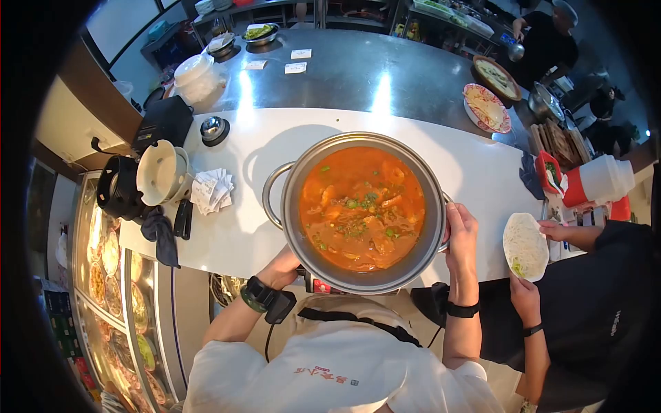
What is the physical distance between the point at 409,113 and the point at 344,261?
20.60 inches

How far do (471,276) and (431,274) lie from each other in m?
0.175

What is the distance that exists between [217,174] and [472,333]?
652 millimetres

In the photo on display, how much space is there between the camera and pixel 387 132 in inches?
23.01

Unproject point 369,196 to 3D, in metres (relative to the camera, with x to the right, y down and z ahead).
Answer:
(0.038, -0.023, 0.351)

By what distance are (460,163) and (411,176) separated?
570mm

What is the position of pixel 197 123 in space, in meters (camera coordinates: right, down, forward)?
(-0.473, -0.278, 0.508)

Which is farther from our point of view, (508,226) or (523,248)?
(508,226)

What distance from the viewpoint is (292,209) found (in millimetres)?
317

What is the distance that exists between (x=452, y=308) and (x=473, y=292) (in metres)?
0.052

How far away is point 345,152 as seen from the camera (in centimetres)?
35.6

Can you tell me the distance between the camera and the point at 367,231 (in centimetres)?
34.0

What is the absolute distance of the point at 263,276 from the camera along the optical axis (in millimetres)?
335

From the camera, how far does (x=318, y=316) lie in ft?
1.392

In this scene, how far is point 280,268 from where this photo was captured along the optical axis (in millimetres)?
345

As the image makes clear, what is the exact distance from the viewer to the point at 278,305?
319 millimetres

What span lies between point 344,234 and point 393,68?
682mm

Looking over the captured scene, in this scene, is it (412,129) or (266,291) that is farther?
(412,129)

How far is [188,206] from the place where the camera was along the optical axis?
43.3 cm

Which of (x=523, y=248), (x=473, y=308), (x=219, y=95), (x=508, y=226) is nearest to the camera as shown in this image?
(x=473, y=308)

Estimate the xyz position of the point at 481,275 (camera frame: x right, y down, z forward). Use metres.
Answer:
(0.377, 0.181, 0.482)

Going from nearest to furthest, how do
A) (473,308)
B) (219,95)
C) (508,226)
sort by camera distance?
(473,308), (508,226), (219,95)
